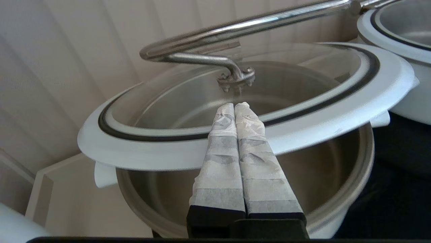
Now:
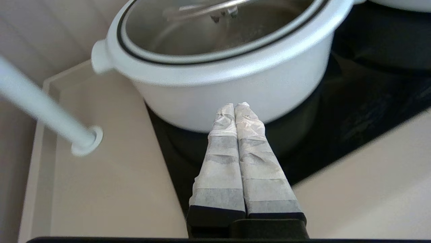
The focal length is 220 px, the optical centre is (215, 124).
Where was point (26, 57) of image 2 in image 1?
[22, 148]
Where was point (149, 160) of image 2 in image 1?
out of view
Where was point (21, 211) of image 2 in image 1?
out of view
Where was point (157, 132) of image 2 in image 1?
out of view
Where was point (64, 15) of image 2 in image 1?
[70, 108]
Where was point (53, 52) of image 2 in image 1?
[52, 141]
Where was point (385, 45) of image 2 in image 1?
[408, 157]
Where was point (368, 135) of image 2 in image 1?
out of view
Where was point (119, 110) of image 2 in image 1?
[117, 220]
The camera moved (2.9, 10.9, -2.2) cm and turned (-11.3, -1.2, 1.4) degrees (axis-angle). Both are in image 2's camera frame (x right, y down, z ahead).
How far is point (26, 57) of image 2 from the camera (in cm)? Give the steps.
Same point in image 1: (22, 148)
Lens distortion: small
Without the rotation = (22, 148) rotated by (11.3, 1.2, -1.4) degrees = (31, 109)
Disparity in y = 109 − 57 = 52 px
Pixels from centre = 109 − 124 = -15 px
Depth = (focal length × move down − pixels from centre × move ahead) / disparity = (220 × 10.9 − (-15) × (-2.2)) / 52 = (2398 − 33) / 52 = 2365 / 52 = 45.5 cm
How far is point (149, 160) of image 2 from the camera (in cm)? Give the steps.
Same point in image 1: out of view, so can't triangulate
Depth ≈ 31.4 cm
